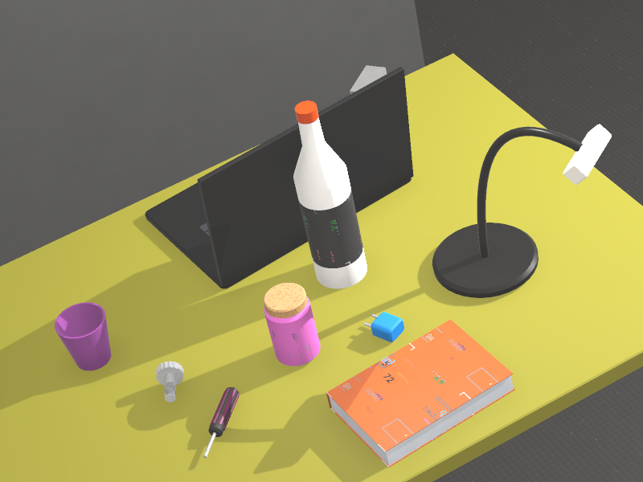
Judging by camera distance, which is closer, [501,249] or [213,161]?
[501,249]

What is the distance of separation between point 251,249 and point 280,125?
1.654 ft

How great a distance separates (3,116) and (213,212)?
0.467 metres

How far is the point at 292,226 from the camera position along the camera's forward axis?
2.511 meters

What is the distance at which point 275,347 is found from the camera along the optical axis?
234.5 cm

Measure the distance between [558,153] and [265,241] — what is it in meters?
0.481

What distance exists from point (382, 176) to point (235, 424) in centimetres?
49.0

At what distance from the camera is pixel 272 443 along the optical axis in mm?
2254

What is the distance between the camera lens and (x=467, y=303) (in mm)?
2393

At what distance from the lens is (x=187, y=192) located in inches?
105.42

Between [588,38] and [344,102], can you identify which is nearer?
[344,102]

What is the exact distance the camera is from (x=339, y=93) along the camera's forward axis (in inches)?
116.85

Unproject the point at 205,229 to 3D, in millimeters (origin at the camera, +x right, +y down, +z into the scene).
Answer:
(-178, -18, 2598)

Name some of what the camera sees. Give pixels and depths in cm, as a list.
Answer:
- jar (291,324): 229.8 cm
- book (420,392): 223.4 cm

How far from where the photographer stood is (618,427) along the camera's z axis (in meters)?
3.374

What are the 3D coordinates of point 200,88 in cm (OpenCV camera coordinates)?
(-20.1, -25.3, 281.8)

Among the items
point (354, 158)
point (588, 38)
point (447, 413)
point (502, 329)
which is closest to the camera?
point (447, 413)

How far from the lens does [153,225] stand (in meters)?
2.645
